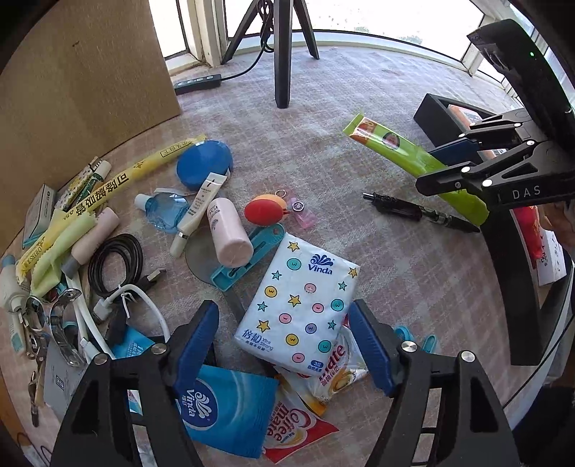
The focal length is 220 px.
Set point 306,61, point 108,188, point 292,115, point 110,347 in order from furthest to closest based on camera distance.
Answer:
point 306,61
point 292,115
point 108,188
point 110,347

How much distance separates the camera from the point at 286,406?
0.12 meters

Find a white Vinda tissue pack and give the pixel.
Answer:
(298, 305)

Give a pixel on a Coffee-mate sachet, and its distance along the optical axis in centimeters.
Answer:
(298, 428), 11.0 centimeters

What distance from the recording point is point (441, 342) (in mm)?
138

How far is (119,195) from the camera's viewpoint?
167mm

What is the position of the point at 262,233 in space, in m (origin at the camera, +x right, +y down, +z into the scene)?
(-0.013, -0.006, 0.133)

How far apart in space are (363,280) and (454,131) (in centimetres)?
20.6

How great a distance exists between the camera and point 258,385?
4.37 inches

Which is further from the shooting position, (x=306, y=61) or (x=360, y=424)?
(x=306, y=61)

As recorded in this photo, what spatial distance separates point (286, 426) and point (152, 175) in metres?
0.24

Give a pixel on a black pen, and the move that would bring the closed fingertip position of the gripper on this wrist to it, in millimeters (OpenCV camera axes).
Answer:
[413,212], offset (112, -62, 36)

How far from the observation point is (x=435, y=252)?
16.3 centimetres

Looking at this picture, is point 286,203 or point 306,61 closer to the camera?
point 286,203

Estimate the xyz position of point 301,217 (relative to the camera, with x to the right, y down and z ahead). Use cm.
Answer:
(1.3, -2.0, 16.7)

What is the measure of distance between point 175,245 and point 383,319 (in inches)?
6.34

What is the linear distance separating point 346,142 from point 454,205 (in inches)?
4.70

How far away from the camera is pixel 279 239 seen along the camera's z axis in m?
0.14

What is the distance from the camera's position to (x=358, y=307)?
0.10 metres

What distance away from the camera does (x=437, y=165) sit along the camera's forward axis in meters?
0.15
